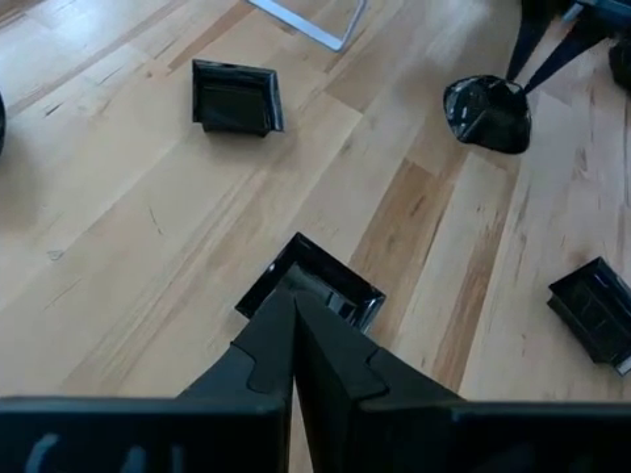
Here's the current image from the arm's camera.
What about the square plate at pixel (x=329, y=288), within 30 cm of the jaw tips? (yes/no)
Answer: yes
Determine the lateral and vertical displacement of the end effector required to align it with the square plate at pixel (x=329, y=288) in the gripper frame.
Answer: 3.0 cm right, then 5.5 cm down
